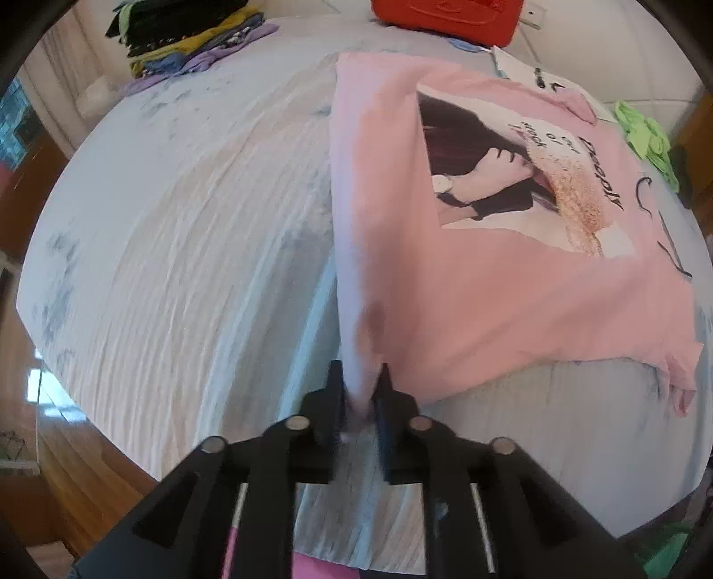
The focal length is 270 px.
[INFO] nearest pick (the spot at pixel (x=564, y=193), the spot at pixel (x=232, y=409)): The spot at pixel (x=232, y=409).
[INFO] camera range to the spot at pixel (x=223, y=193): 18 centimetres.
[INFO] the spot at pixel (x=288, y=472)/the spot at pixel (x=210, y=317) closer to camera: The spot at pixel (x=288, y=472).
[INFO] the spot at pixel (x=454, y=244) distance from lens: 15 centimetres.
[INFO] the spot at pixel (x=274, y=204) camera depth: 17 centimetres.
